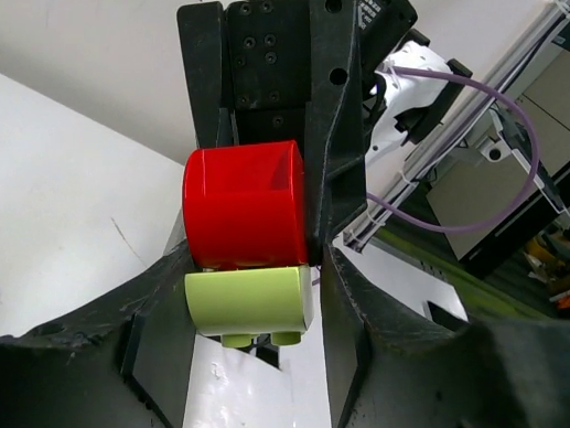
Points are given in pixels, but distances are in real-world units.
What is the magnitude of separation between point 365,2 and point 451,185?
3.789m

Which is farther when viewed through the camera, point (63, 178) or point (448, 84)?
point (63, 178)

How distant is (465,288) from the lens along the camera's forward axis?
10.580 ft

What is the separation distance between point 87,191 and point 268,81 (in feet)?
1.613

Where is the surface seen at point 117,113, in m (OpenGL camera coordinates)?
(-0.308, 0.185, -0.783)

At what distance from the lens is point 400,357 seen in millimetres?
32

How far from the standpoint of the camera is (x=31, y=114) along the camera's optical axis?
2.184 feet

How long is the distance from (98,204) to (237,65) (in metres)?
0.471

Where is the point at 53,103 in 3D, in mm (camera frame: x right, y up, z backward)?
(-392, 188, -718)

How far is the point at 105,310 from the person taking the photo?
0.276ft

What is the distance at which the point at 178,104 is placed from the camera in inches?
30.45

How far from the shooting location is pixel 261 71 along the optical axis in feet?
0.678

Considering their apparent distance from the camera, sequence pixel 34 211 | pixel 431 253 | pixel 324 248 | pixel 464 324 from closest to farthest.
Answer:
pixel 324 248 → pixel 34 211 → pixel 464 324 → pixel 431 253

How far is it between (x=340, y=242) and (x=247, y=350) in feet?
1.278

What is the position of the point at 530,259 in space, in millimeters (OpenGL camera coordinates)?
(2472, -459, -4371)

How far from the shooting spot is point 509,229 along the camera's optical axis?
3.347 meters

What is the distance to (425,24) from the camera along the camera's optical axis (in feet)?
2.183

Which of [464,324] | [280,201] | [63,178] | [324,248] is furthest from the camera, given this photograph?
[464,324]

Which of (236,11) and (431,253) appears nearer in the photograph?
(236,11)

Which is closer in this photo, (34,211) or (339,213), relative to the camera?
(339,213)

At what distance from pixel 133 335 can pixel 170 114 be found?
2.508 ft

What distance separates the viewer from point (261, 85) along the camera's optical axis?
0.208 metres

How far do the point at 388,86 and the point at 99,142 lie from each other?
506 millimetres
